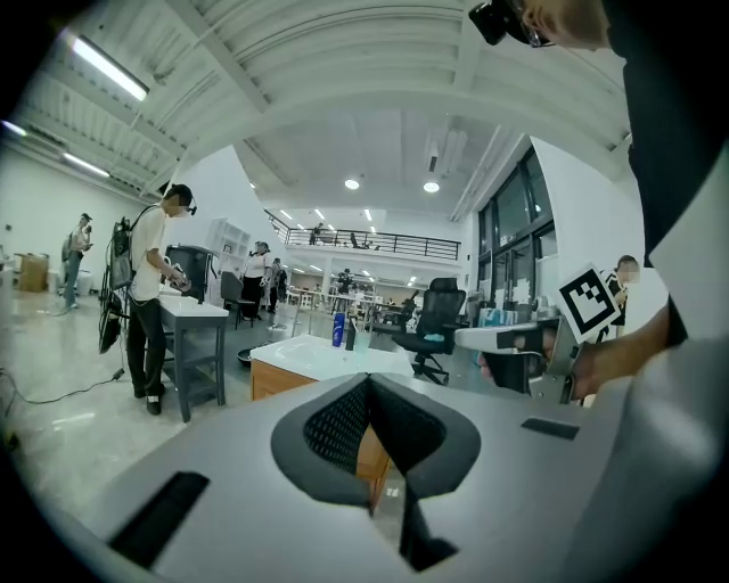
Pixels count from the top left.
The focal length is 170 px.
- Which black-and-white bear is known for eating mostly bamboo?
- The giant panda is known for eating mostly bamboo.
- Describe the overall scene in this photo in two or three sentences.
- A wide fisheye view shows a large, bright indoor workspace with white walls, a high ceiling and a railed upper level at the back. Several people are standing around the room, including one at a grey table on the left. Part of a gripper fills the foreground, with a white-topped cabinet just beyond it.
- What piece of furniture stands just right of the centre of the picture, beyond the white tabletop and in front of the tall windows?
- A black office chair
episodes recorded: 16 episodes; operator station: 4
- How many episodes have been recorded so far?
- 16 episodes have been recorded so far.
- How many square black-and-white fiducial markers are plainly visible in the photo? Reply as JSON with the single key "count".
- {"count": 1}
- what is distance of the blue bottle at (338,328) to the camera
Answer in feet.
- Its depth is about 2.8 ft.
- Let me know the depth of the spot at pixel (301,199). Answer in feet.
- Looks like 20.4 ft.
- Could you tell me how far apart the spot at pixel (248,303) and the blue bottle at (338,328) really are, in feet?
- About 7.2 ft, straight-line.
